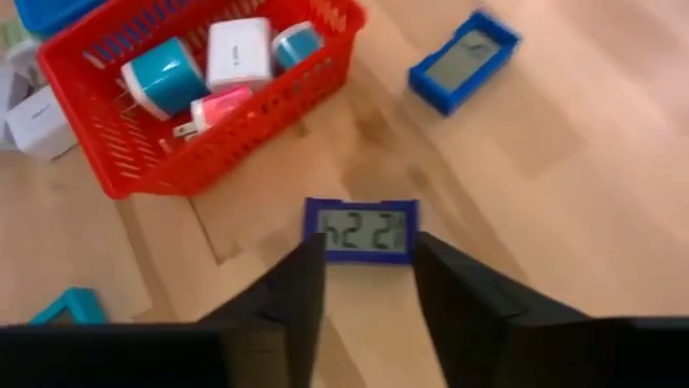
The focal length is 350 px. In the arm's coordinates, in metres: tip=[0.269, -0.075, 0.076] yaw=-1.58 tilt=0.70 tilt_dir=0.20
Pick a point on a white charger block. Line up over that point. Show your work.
White charger block: pixel (240, 65)
Spot straight below the gripper: (389, 275)
Error right in the picture ≈ -0.080 m
Error up in the picture ≈ 0.117 m
Picture right, in the arm's axes = (cos(yaw), sin(yaw)) = (cos(-1.58), sin(-1.58)) = (-0.009, -1.000)
Picture up, in the arm's axes = (-sin(yaw), cos(yaw)) = (1.000, -0.009)
Move = error right × picture right + error up × picture up = -0.080 × (-0.009, -1.000) + 0.117 × (1.000, -0.009) = (0.118, 0.079) m
New position = tip + move = (0.269, -0.075) + (0.118, 0.079) = (0.387, 0.004) m
Length of the move = √(0.118² + 0.079²) = 0.142 m
Lined up before moving (within 0.02 m)? 0.142 ≥ 0.02, so no
